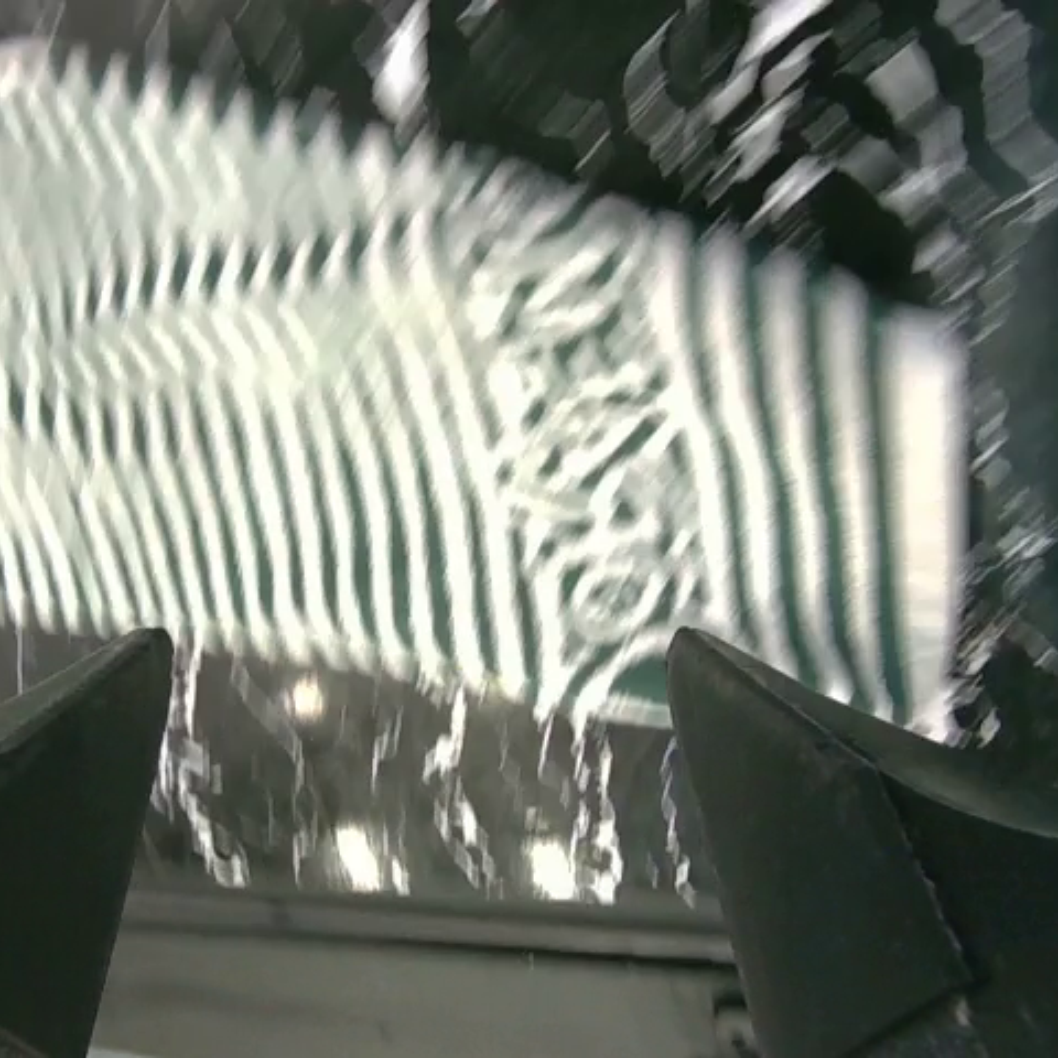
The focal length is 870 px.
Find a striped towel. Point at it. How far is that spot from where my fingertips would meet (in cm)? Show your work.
Where the fingertips would meet: at (417, 651), depth ≈ 14.9 cm
Striped towel: at (102, 347), depth ≈ 37.8 cm
Ahead = object depth - fingertip depth = 37.8 - 14.9 = 22.9 cm
Right of the fingertips ≈ -14.1 cm
Down from the fingertips ≈ -10.4 cm
Distance = √(ahead² + right² + down²) = √(22.9² + (-14.1)² + (-10.4)²) = 28.8 cm
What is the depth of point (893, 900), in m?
0.08
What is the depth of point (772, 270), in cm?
28.0
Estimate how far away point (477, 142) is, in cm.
29.6
